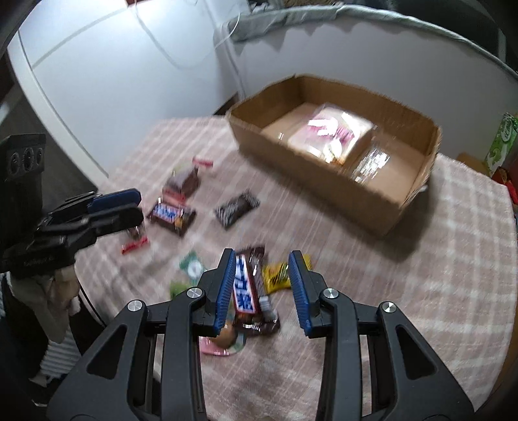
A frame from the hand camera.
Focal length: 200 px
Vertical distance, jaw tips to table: 64 millimetres
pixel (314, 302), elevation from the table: 101 millimetres
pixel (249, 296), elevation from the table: 19 millimetres
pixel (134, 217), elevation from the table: 98 millimetres
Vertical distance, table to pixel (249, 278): 20 millimetres
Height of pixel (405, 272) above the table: 0 millimetres
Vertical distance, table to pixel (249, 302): 19 millimetres
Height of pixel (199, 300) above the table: 114 millimetres
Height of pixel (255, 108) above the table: 45 millimetres
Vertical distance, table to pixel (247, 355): 0 millimetres
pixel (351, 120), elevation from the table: 42 millimetres
